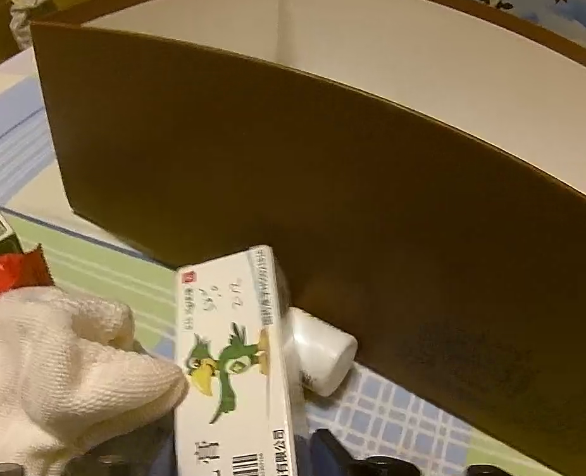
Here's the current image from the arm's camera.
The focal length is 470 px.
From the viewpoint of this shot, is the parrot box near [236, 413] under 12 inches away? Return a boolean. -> True
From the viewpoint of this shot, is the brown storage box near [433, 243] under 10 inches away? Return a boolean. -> True
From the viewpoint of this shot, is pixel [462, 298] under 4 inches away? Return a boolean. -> False
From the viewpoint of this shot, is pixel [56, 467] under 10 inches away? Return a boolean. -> True
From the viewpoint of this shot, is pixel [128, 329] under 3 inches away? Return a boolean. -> False
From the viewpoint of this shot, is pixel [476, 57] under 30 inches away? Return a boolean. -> True
